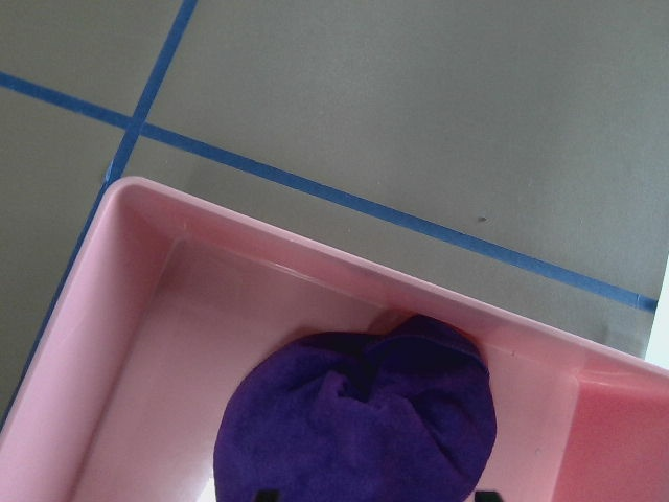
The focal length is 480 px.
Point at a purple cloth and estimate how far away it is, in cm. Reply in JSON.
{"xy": [347, 417], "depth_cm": 28.6}
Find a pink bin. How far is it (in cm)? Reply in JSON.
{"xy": [184, 288], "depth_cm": 33.4}
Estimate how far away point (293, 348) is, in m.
0.318
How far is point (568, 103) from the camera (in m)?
0.378
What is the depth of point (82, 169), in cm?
34.3
